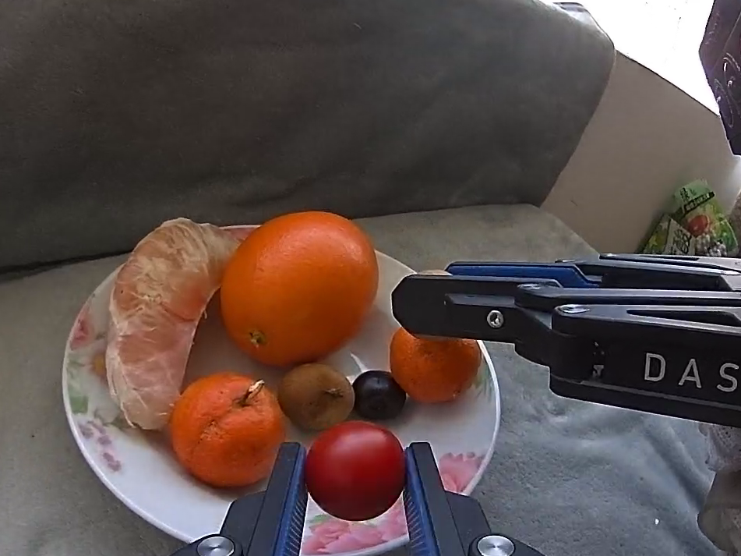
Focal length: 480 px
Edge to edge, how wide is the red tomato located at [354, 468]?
about 2.4 centimetres
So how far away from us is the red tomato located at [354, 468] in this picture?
about 10.7 centimetres
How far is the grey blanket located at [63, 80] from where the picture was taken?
about 16.4 centimetres
